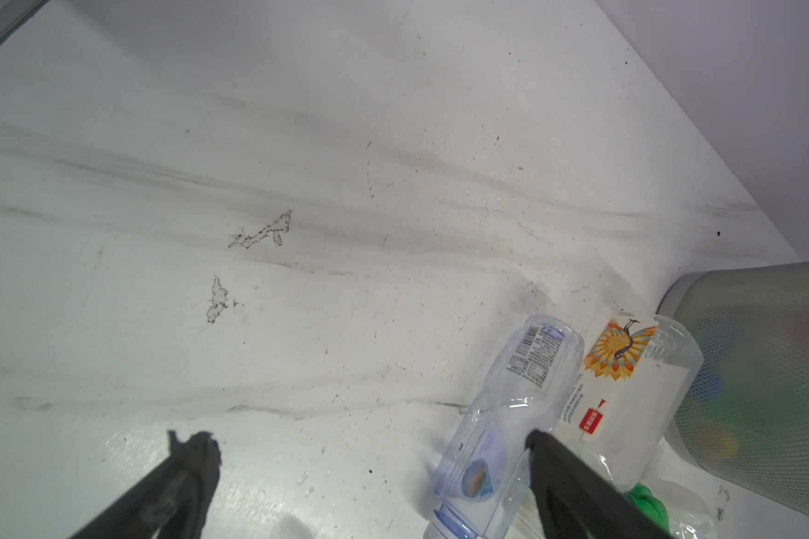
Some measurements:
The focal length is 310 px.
lateral gap from the fingertips to the pale blue bottle at (x=516, y=400) (cm; count left as positive): -10.2
forward distance from fingertips along the tool axis to the pale blue bottle at (x=516, y=400) (cm): 10.1
